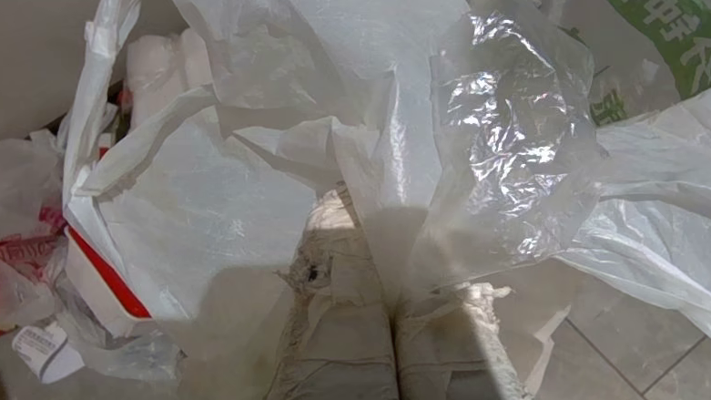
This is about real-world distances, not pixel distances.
range pixel (x=26, y=227) to pixel (x=92, y=355) = 17.9 cm
pixel (x=66, y=84) distance to camera = 83.5 cm
pixel (x=147, y=398) distance from lens = 71.0 cm
